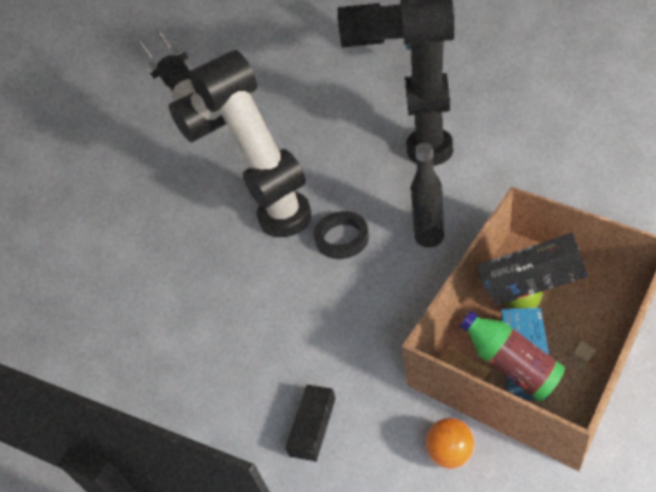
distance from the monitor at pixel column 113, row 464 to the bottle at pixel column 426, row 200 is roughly 67 centimeters
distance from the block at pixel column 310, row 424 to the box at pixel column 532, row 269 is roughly 42 centimeters
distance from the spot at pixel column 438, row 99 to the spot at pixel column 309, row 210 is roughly 35 centimeters
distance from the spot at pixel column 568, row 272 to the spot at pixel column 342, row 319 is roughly 41 centimeters
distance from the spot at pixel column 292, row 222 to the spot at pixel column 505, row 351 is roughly 56 centimeters
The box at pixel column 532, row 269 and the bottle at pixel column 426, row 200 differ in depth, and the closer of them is the box.
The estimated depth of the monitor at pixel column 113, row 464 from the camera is 81 centimeters.
